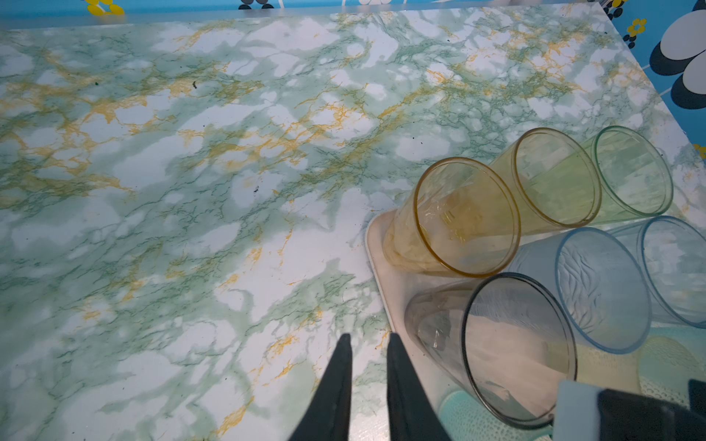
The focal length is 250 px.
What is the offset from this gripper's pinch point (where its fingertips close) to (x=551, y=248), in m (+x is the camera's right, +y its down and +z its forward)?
(0.144, -0.021, 0.095)

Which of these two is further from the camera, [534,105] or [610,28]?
[610,28]

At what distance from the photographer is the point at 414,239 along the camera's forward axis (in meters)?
0.17

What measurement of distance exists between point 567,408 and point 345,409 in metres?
0.10

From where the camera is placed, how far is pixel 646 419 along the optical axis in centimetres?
8.3

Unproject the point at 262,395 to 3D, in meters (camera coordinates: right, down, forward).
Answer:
(-0.099, 0.171, 0.239)

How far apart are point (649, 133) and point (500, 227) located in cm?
53.6

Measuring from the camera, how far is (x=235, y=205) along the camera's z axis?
0.28 metres

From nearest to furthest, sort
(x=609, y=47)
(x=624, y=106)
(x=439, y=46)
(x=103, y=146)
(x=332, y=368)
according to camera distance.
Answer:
(x=332, y=368) < (x=103, y=146) < (x=439, y=46) < (x=624, y=106) < (x=609, y=47)

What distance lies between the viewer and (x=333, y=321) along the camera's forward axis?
0.27 metres

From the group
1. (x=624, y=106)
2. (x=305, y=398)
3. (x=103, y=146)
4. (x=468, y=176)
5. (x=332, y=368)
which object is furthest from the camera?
(x=624, y=106)

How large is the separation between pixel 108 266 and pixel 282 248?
165mm

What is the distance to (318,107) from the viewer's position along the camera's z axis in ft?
1.13

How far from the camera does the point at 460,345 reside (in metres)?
0.15

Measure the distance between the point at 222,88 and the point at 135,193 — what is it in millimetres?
156

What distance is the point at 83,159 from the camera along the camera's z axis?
267 mm

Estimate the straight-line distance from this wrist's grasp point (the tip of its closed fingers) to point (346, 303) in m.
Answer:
0.19

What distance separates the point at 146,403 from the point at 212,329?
71mm

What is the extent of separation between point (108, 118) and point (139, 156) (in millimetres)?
58

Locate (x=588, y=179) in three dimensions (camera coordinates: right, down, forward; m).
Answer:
(0.196, -0.023, 0.217)

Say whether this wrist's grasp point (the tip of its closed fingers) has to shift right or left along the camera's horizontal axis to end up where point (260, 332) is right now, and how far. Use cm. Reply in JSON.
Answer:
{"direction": "left", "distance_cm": 10.7}

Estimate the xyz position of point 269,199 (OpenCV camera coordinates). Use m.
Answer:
(-0.113, -0.010, 0.295)

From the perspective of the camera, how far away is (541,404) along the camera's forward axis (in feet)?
0.52

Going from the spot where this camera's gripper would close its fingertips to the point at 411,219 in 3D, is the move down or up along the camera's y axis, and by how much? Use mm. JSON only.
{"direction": "up", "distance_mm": 43}

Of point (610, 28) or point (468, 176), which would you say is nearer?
point (468, 176)

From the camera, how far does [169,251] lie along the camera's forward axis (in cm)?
25.9

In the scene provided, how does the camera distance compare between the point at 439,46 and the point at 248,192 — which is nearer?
the point at 248,192
